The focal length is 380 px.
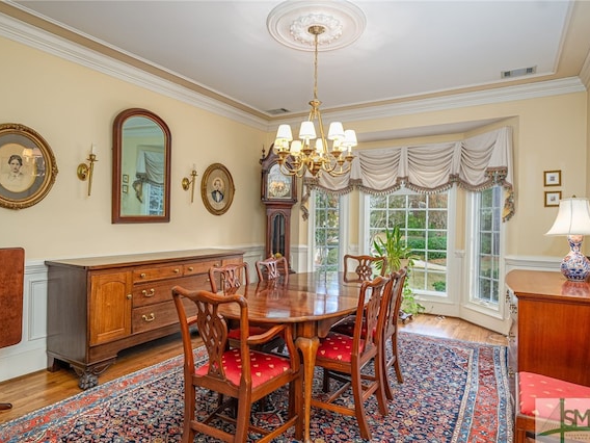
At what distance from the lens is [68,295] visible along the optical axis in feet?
10.1

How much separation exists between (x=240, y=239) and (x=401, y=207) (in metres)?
2.30

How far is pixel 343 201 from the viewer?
5.64 m

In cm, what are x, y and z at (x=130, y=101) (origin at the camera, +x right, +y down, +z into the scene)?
(-163, -119, 381)

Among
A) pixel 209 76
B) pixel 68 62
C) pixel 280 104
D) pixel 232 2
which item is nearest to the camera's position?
pixel 232 2

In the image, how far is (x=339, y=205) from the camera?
5654 mm

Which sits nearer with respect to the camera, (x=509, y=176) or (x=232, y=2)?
(x=232, y=2)

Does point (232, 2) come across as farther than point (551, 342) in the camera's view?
Yes

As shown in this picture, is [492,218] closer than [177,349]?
No

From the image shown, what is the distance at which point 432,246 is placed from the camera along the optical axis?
511 centimetres

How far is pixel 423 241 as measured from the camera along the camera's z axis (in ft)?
17.0

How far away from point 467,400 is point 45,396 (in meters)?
2.99

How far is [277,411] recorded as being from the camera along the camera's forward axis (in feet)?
8.12

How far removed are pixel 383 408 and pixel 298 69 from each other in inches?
118

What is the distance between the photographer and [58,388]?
290 cm

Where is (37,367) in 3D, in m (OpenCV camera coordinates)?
(-2.10, 1.20, 3.19)

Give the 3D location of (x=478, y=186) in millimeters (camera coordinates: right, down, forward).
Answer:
(2146, -407, 4345)

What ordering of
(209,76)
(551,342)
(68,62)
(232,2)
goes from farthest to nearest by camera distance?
(209,76) → (68,62) → (232,2) → (551,342)

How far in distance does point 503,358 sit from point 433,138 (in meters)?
2.80

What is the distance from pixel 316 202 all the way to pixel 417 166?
1.57 m

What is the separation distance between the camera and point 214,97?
460cm

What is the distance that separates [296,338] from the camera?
7.14 ft

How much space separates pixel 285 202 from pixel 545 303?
11.7 feet
